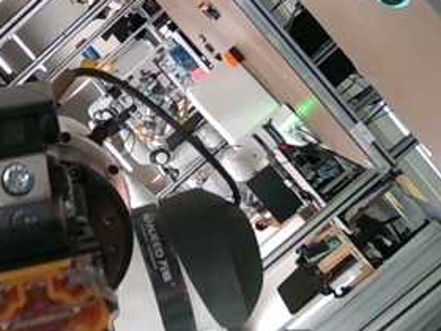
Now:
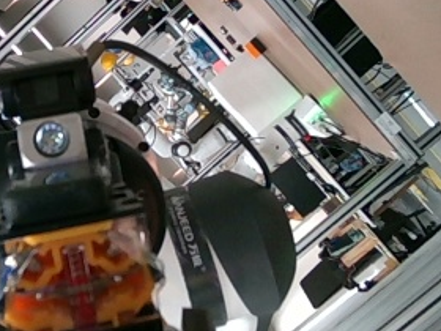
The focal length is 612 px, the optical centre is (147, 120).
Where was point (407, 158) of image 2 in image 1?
[380, 167]
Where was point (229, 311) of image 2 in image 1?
[198, 324]
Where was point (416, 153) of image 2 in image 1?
[390, 162]
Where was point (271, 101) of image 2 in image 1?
[249, 110]
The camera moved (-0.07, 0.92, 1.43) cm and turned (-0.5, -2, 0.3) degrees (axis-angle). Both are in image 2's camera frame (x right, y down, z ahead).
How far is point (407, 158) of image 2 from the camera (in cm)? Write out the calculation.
In image 1: (380, 167)
Lens distortion: small
Corrected for the turn = (380, 167) rotated by (0.5, 2, -0.3) degrees = (405, 161)
Shift in y = 161 − 158 = 3 px, too small to triangulate
Depth ≈ 205.8 cm
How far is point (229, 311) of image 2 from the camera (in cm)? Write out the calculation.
In image 1: (198, 324)
Lens distortion: small
Corrected for the turn = (198, 324) rotated by (0.5, 2, -0.3) degrees = (220, 318)
Shift in x = 220 − 229 = -9 px, too small to triangulate
Depth ≈ 44.3 cm
